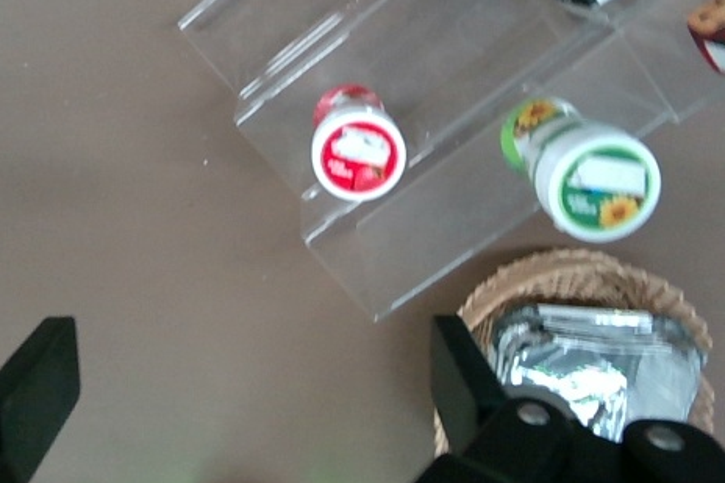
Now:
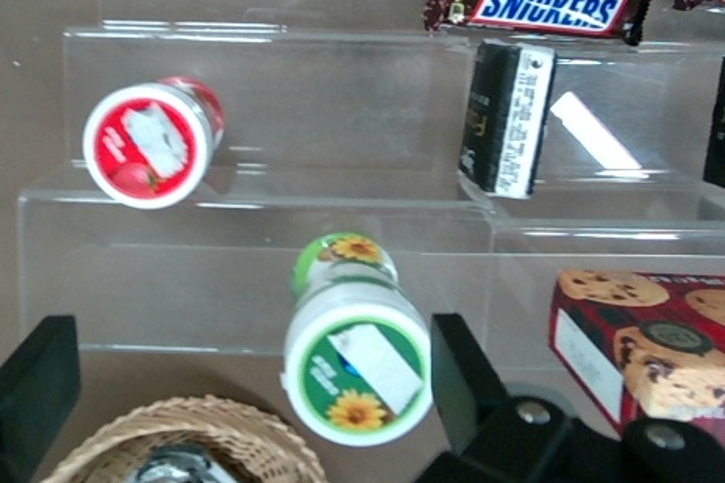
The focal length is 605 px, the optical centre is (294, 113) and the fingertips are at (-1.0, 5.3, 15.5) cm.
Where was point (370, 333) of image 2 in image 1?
[590, 161]
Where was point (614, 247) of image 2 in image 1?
out of view
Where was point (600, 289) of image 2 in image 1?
[724, 11]
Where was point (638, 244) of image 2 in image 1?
out of view
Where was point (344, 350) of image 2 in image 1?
[582, 182]
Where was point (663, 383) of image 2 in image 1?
out of view
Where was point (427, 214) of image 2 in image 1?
[564, 52]
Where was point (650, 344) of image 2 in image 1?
out of view
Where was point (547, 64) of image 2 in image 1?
out of view
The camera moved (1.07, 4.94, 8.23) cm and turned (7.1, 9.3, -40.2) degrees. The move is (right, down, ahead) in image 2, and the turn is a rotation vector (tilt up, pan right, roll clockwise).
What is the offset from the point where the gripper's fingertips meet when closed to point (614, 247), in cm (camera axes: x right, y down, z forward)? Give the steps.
Same point in image 1: out of view, so can't triangulate
Estimated depth ≈ 29.2 cm
Right of the camera ≈ 15.6 cm
Down from the camera ≈ 6.6 cm
From the fingertips = (right, down, depth) - fingertips = (15.6, 6.6, 29.2) - (-1.0, 5.3, 15.5) = (16.6, 1.3, 13.7) cm
Is that point where the fingertips would close? no
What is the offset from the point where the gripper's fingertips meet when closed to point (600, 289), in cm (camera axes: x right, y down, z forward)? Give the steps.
Same point in image 1: (724, 11)
Lens distortion: small
Corrected for the turn = (724, 11) rotated by (-7.1, -9.3, 40.2) degrees = (546, 333)
Disparity in x = 546 - 600 = -54 px
Pixels from centre = 546 - 294 = 252 px
Depth = (focal length · move right - pixels from centre · move ahead) / disparity = (605 · 1.07 - 252 · 8.23) / (-54) = (647.35 - 2073.96) / (-54) = -1426.61 / (-54) = 26.4 cm
Right of the camera ≈ 13.6 cm
Down from the camera ≈ 7.8 cm
From the fingertips = (right, down, depth) - fingertips = (13.6, 7.8, 26.4) - (-1.0, 5.3, 15.5) = (14.6, 2.5, 10.9) cm
Is that point where the fingertips would close? no
